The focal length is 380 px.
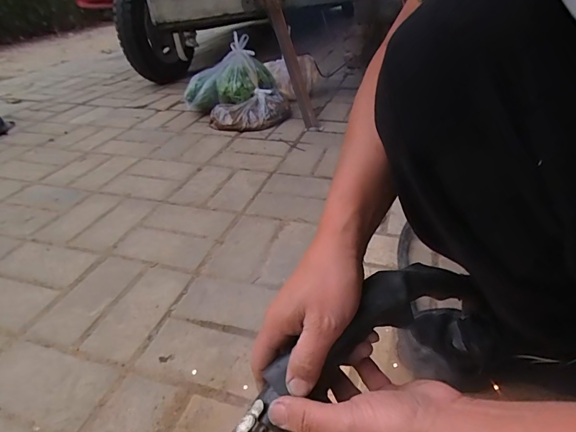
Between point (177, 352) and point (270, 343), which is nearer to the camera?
point (270, 343)

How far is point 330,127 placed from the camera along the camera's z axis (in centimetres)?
122.5

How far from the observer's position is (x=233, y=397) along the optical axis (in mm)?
484

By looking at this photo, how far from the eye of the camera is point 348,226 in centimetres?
30.2

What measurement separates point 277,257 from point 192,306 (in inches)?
7.09

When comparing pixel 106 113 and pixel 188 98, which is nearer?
pixel 188 98

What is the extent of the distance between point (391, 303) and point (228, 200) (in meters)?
0.620

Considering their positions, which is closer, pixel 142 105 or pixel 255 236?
pixel 255 236

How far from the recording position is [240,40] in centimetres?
127.7

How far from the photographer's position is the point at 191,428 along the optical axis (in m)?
0.453

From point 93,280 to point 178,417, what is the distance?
0.322m

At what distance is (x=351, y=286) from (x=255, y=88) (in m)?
1.104

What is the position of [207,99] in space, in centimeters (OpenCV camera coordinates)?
(-27.5, -39.9, 130.6)

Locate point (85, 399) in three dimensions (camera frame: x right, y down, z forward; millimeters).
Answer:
(-261, 237, 492)

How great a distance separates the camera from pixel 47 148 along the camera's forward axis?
3.804ft

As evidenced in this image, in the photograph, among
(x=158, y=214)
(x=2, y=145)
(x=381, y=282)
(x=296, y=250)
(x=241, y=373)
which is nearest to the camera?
(x=381, y=282)

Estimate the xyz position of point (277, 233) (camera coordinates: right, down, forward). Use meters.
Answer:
(-0.021, 0.036, 0.770)

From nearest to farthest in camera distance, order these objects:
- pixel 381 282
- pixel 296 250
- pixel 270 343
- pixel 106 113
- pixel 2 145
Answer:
pixel 270 343
pixel 381 282
pixel 296 250
pixel 2 145
pixel 106 113

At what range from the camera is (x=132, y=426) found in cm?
45.6

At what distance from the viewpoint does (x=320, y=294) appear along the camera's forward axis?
0.899 feet

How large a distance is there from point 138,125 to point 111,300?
836 millimetres

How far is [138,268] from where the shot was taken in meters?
0.698

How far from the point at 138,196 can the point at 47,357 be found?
441 mm
